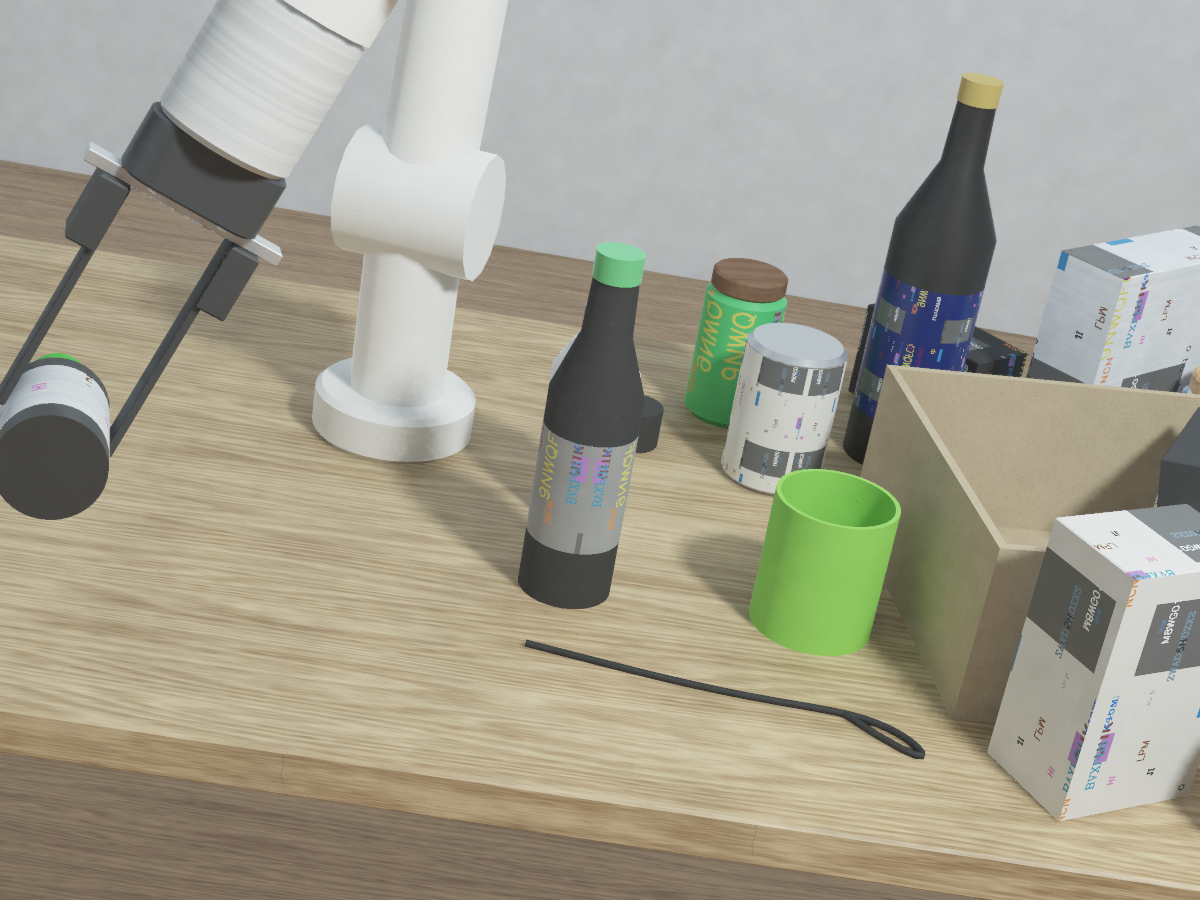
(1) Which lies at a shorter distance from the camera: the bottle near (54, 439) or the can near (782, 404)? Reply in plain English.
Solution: The nearer to the camera, of the bottle near (54, 439) and the can near (782, 404), is the bottle.
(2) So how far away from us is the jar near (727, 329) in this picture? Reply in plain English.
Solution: The z-distance from the camera to the jar near (727, 329) is 1.50 meters.
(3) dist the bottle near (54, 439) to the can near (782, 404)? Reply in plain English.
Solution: The straight-line distance between the bottle near (54, 439) and the can near (782, 404) is 0.67 meters.
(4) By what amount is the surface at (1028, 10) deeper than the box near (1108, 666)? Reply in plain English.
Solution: Behind the box near (1108, 666), at a greater camera distance, sits the surface at (1028, 10), by 2.25 meters.
